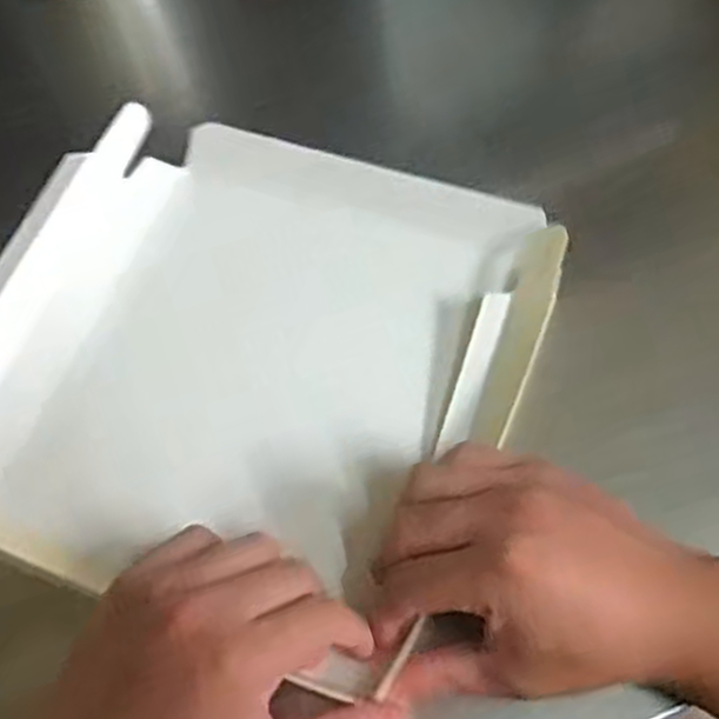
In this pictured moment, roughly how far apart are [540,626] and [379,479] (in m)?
0.120

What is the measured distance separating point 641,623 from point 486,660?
0.068m

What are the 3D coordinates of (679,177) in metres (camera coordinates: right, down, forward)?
(0.281, -0.160, 0.810)

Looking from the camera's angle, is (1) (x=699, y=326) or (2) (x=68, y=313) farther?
(1) (x=699, y=326)

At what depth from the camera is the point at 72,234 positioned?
52.5 centimetres

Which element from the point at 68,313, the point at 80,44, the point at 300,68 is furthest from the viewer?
the point at 300,68

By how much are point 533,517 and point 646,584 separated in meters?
0.052

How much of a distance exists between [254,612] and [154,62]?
20.74 inches

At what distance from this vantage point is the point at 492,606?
368 millimetres

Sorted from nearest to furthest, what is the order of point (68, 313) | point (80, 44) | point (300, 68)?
point (68, 313), point (80, 44), point (300, 68)

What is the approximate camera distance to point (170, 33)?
74.5 cm

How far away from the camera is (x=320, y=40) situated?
798 mm

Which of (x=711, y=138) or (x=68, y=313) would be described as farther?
(x=711, y=138)

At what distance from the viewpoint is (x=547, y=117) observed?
0.831 metres

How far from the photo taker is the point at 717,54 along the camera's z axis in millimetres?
745

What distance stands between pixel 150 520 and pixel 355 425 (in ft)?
0.363

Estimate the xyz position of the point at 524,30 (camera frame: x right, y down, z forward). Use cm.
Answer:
(13.9, -27.8, 77.9)

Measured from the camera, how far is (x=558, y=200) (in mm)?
860

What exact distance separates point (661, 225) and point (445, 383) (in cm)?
44.2

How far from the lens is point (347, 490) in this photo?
0.458 metres

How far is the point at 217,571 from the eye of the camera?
404 mm

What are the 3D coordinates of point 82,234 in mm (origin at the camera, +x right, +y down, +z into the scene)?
(-155, -70, 528)
